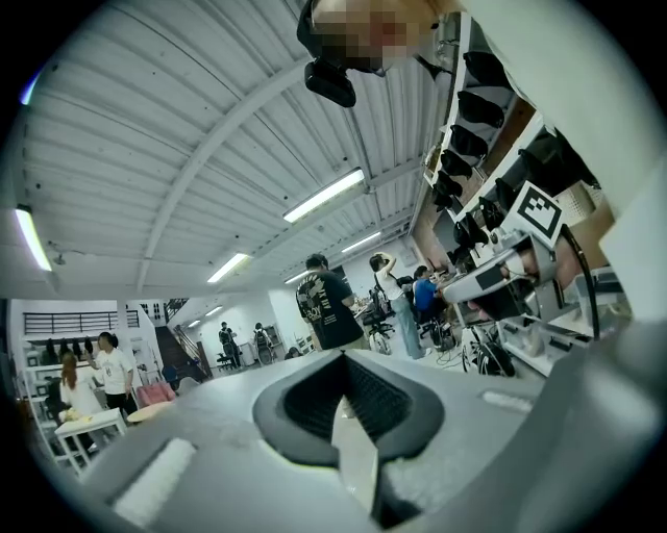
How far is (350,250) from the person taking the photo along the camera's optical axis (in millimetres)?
4451

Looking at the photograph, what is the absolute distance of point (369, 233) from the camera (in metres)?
4.04

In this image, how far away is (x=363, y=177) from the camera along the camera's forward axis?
1.75m

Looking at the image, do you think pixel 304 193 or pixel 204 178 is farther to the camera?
pixel 304 193

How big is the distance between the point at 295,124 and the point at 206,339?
262.49 inches

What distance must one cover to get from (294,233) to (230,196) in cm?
130.3

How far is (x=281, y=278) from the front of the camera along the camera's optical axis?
498.7 centimetres

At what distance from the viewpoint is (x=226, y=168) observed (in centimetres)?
130.9

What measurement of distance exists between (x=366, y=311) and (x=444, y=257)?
2.22 metres

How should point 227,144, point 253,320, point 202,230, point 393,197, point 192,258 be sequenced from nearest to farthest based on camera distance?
point 227,144 < point 202,230 < point 192,258 < point 393,197 < point 253,320

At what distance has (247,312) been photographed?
4.66m

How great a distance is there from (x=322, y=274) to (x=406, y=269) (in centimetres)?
369.9

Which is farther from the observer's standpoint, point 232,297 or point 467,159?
point 232,297

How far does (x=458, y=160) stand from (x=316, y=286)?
1.37m

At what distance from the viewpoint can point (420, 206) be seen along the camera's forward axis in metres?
3.13

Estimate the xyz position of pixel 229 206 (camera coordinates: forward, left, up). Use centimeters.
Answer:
(181.7, 143.6, 83.7)

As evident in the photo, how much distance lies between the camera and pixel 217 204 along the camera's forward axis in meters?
1.68

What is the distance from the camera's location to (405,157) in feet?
6.81

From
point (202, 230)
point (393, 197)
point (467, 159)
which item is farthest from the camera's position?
point (393, 197)

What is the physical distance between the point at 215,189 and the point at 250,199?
0.48m

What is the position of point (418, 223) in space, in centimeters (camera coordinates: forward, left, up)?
(376.6, -216.5, 118.1)

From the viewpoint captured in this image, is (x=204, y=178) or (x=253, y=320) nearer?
(x=204, y=178)

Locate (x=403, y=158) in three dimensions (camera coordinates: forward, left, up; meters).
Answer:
(2.087, -1.079, 1.744)
